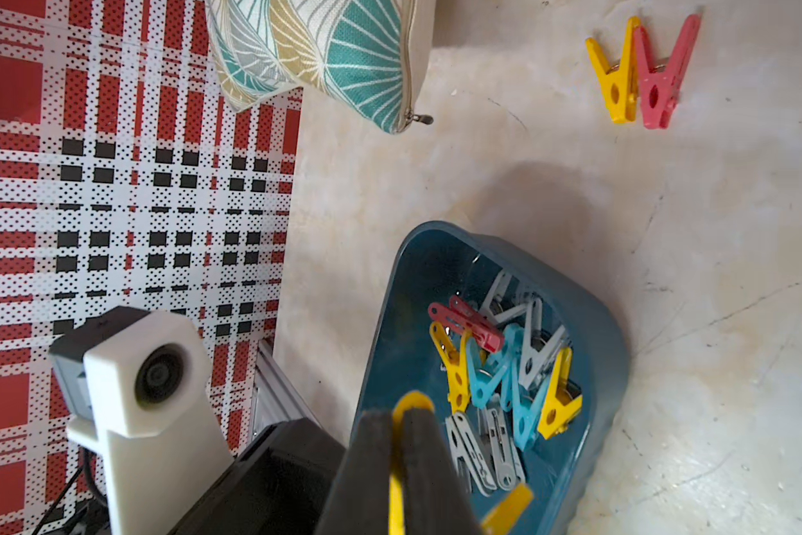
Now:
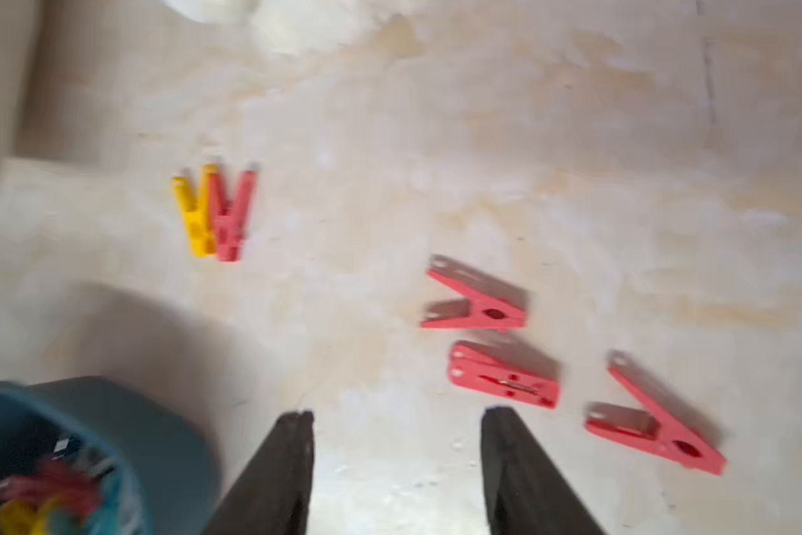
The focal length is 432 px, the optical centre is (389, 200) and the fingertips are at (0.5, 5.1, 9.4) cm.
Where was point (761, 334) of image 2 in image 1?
out of view
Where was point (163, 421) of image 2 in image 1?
[573, 286]
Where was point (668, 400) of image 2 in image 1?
out of view
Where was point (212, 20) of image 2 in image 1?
out of view
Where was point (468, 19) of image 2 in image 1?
out of view
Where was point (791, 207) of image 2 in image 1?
out of view
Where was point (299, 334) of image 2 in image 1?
[763, 219]
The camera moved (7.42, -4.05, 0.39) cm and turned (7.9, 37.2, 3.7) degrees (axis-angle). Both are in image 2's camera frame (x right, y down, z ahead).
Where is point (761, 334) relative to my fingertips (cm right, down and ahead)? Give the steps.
Match in image 1: out of view, so can't triangulate
Estimated depth ≈ 19.8 cm
Right of the camera ≈ 17.0 cm
Down from the camera ≈ 5.8 cm
Offset = (right, down, depth) - fingertips = (17.0, 5.8, 19.8) - (0.5, 5.1, 9.4) = (16.5, 0.7, 10.4) cm
Between the fingers? no
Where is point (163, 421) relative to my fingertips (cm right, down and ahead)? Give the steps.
Match in image 1: (573, 286)
Lens distortion: small
With the camera's turn undone = (573, 286) rotated by (-7.9, -37.2, -3.7) degrees = (288, 342)
Parallax in x = 288 - 163 = 125 px
Pixels from centre = 288 - 389 = -101 px
Depth = (focal length × move right - pixels from centre × move ahead) / parallax = (432 × 7.42 - (-101) × 0.39) / 125 = (3205.44 - (-39.39)) / 125 = 3244.83 / 125 = 26.0 cm
Right of the camera ≈ -13.7 cm
Down from the camera ≈ 12.5 cm
Offset = (right, down, depth) - fingertips = (-13.7, 12.5, 26.0) - (0.5, 5.1, 9.4) = (-14.2, 7.4, 16.6) cm
Between the fingers? no
